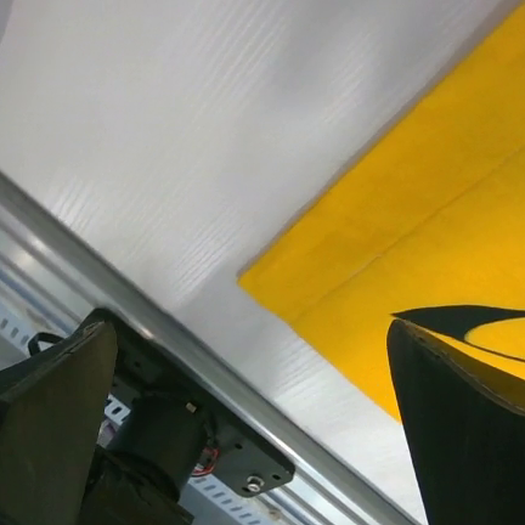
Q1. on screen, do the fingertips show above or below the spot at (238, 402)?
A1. Above

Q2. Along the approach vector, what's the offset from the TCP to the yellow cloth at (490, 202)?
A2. 7.5 centimeters

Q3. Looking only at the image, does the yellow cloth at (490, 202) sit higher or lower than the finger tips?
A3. Higher

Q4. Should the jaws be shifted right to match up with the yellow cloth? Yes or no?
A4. Yes

